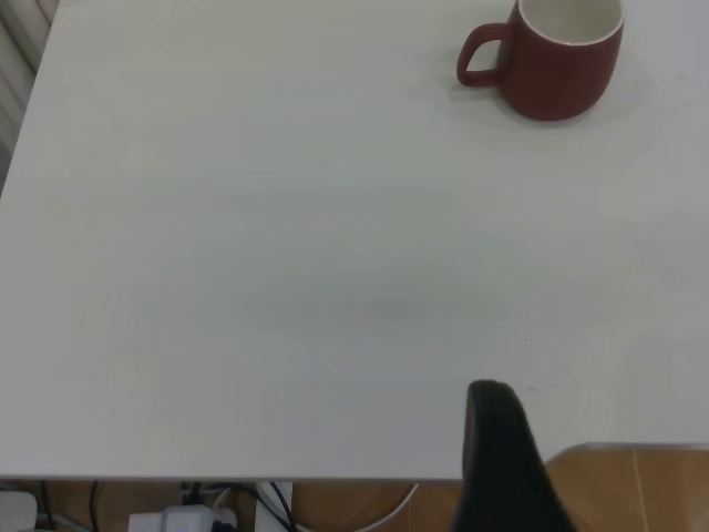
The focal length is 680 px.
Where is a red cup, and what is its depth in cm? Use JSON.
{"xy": [555, 54], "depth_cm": 49.7}
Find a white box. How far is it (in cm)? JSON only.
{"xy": [183, 514], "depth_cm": 160.8}
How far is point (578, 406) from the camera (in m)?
0.476
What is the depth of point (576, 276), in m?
0.517
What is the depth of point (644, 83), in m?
0.591
